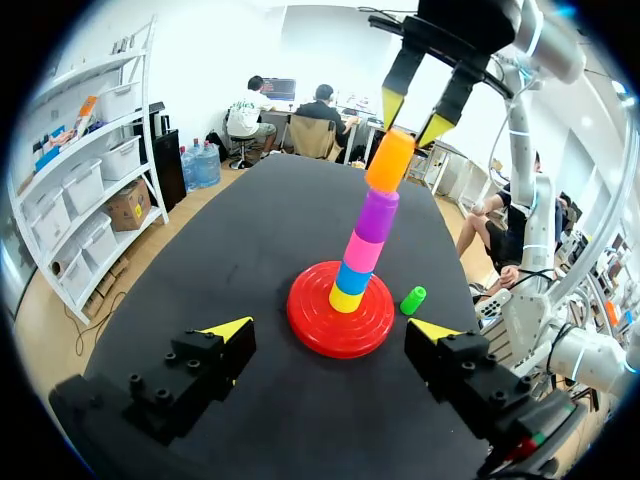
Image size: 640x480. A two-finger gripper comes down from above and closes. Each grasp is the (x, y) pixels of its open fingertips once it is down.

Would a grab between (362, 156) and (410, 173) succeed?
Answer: Yes

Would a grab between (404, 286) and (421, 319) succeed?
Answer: Yes

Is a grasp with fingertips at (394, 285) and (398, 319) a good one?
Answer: No

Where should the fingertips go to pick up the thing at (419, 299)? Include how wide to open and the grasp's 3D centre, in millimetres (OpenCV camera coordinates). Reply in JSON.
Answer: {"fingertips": [[401, 294], [421, 311]], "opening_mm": 47, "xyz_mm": [139, 99, 330]}

